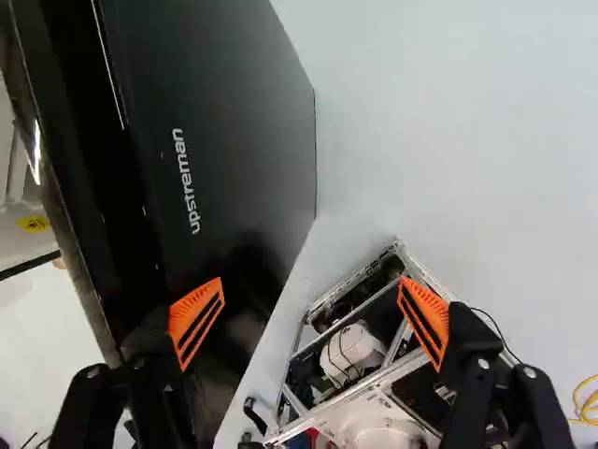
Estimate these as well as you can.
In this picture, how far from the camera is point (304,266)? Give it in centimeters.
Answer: It's about 100.2 cm away.
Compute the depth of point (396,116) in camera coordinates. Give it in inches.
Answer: Roughly 29.6 in from the viewpoint.
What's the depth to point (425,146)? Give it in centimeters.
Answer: That's 76.9 cm.
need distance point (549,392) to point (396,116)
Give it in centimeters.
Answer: Approximately 83.4 cm.
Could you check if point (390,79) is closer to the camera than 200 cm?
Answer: yes
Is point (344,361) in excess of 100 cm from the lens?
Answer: no
